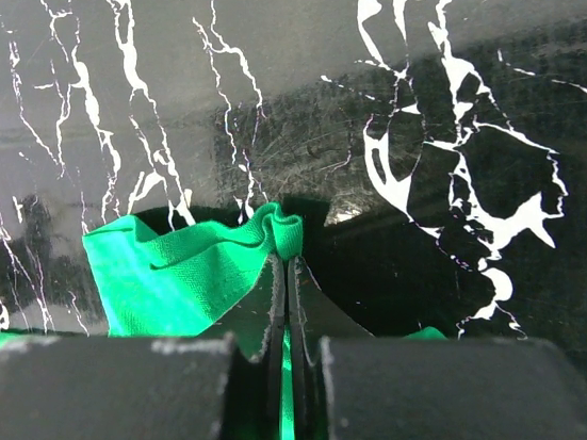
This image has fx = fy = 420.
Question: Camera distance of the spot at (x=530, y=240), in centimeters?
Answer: About 11.2 centimeters.

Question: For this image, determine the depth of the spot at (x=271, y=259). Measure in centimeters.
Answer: About 13.7 centimeters.

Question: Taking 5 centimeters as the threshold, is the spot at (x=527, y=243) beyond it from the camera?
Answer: Yes.

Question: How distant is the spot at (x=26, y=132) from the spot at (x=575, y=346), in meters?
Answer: About 0.258 meters.

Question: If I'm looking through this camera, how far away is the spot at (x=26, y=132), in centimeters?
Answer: About 22.0 centimeters.

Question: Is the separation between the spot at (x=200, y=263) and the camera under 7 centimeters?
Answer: No.

